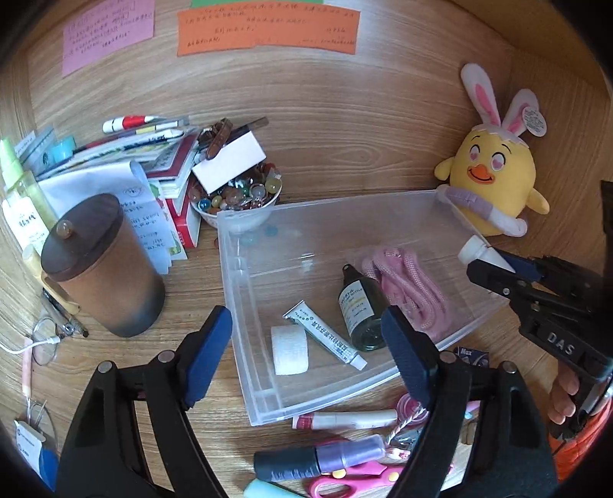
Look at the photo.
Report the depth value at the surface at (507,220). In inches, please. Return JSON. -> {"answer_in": 9.2}
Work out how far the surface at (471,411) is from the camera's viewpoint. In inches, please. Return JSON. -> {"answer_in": 5.5}
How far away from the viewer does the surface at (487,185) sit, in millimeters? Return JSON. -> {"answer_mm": 253}
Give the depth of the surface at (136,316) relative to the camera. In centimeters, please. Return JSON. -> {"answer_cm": 16.4}
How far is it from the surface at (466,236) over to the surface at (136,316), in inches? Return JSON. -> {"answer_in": 13.7}
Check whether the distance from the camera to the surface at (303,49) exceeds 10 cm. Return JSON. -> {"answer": true}
